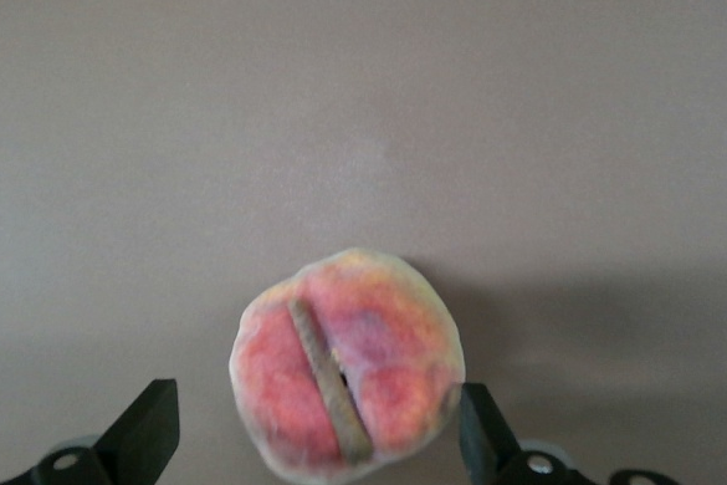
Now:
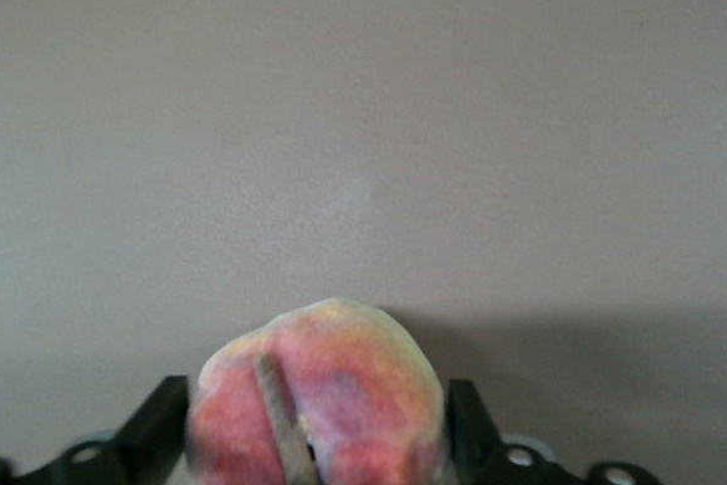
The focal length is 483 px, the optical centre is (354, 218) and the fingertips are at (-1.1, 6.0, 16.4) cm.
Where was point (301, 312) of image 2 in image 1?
[326, 262]
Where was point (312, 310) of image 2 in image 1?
[336, 259]
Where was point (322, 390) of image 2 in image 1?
[350, 326]
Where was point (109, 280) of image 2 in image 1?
[147, 243]
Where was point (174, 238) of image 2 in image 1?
[204, 202]
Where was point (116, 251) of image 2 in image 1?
[151, 217]
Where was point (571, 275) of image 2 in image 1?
[570, 219]
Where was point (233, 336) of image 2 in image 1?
[265, 287]
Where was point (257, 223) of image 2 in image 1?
[280, 184]
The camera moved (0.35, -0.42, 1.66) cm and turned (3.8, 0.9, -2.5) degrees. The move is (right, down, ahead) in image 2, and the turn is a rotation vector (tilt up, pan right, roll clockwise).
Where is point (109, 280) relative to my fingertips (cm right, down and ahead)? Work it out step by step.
Match in image 1: (147, 243)
Lens distortion: small
Without the rotation = (147, 243) rotated by (-3.8, -0.9, 2.5) degrees = (135, 266)
Parallax in x = 135 − 109 = 26 px
Pixels from centre = 135 − 354 = -219 px
Depth = (focal length × move right − pixels from centre × move ahead) ÷ parallax = (483 × 0.35 − (-219) × 1.66) ÷ 26 = (169.05 − (-363.54)) ÷ 26 = 532.59 ÷ 26 = 20.5 cm
Right of the camera = (x − centre x) × depth ÷ focal length = (109 − 354) × 20.5 ÷ 483 = -10.4 cm
Down from the camera = (y − centre y) × depth ÷ focal length = (280 − 218) × 20.5 ÷ 483 = 2.6 cm
From the fingertips = (right, down, depth) − fingertips = (-10.4, 2.6, 20.5) − (-1.1, 6.0, 16.4) = (-9.3, -3.4, 4.1) cm
Would closing now pinch that exact spot? no
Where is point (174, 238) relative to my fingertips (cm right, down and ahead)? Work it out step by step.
Match in image 1: (204, 202)
Lens distortion: small
Without the rotation = (204, 202) rotated by (-3.8, -0.9, 2.5) degrees = (196, 227)
Parallax in x = 196 − 174 = 22 px
Pixels from centre = 196 − 354 = -158 px
Depth = (focal length × move right − pixels from centre × move ahead) ÷ parallax = (483 × 0.35 − (-158) × 1.66) ÷ 22 = (169.05 − (-262.28)) ÷ 22 = 431.33 ÷ 22 = 19.6 cm
Right of the camera = (x − centre x) × depth ÷ focal length = (174 − 354) × 19.6 ÷ 483 = -7.3 cm
Down from the camera = (y − centre y) × depth ÷ focal length = (238 − 218) × 19.6 ÷ 483 = 0.8 cm
From the fingertips = (right, down, depth) − fingertips = (-7.3, 0.8, 19.6) − (-1.1, 6.0, 16.4) = (-6.2, -5.2, 3.2) cm
Would closing now pinch that exact spot? no
